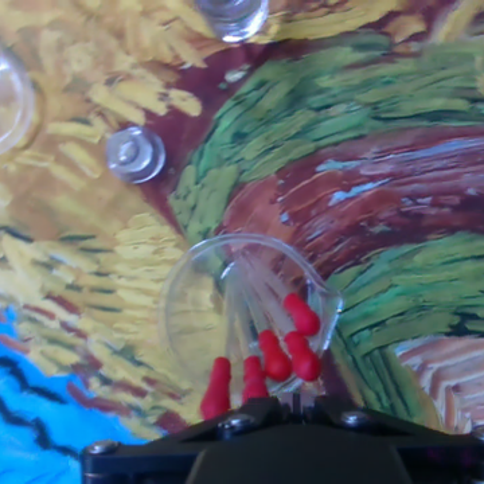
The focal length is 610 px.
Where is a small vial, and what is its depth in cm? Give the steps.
Position in the image: (136, 155)
Edge pixels: (106, 155), (166, 155)
Size in the image = 166 - 106 = 60 px
True size ≈ 4.0 cm
Depth = focal length × true size / size in the image = 610 × 4.0 / 60 = 40.7 cm
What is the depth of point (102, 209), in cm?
41.0
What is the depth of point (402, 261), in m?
0.407
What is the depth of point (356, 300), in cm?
40.8
